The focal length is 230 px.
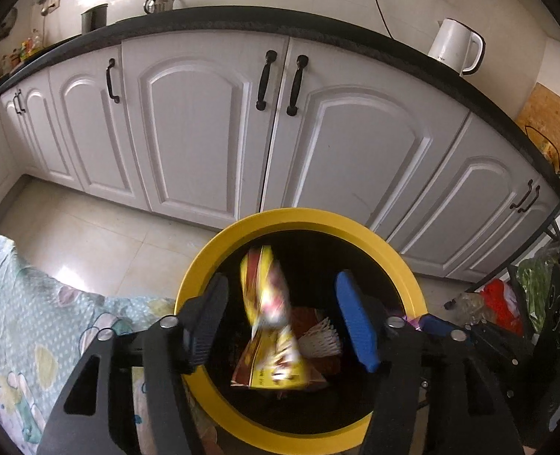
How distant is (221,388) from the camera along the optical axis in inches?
6.49

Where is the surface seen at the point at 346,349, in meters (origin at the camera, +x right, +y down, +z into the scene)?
(0.109, 0.201, 0.326)

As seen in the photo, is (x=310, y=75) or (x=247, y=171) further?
(x=247, y=171)

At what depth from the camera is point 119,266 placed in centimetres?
69.1

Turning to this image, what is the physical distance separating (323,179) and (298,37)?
1.073 feet

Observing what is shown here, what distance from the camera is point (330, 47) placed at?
0.990 feet

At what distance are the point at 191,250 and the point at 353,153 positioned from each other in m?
0.636

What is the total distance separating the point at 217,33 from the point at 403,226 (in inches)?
26.17

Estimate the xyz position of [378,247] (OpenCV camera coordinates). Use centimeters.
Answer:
(12.5, 2.6, 27.1)

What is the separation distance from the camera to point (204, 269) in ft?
0.708

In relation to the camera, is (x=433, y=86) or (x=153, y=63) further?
(x=153, y=63)

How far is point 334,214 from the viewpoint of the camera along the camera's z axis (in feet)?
0.938

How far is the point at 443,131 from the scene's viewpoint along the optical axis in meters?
0.365

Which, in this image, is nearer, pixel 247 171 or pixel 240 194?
pixel 247 171

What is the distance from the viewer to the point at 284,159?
0.507 meters

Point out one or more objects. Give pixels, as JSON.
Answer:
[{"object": "white electric kettle", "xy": [456, 47]}]

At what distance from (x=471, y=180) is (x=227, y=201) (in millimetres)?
685

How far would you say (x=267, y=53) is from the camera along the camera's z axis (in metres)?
0.326
